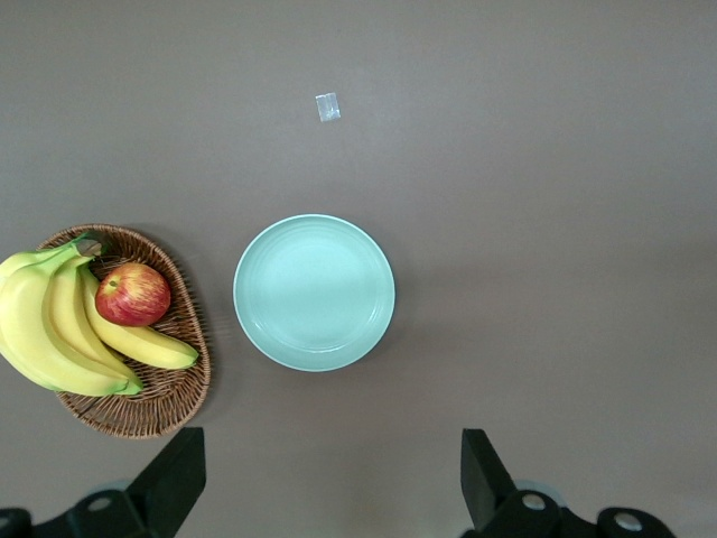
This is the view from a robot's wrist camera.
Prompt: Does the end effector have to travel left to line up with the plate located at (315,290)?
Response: yes

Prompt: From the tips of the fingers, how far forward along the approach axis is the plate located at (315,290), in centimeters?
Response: 38.6 cm

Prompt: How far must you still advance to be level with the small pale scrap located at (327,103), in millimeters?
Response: 368 mm

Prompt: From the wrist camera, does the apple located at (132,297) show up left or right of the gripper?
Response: left

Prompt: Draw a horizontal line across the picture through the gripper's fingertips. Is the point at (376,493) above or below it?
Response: below

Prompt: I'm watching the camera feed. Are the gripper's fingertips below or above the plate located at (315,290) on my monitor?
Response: below

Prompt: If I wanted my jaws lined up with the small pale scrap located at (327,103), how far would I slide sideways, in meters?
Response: 0.031 m left

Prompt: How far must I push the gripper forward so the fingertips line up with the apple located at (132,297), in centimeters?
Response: 31.3 cm

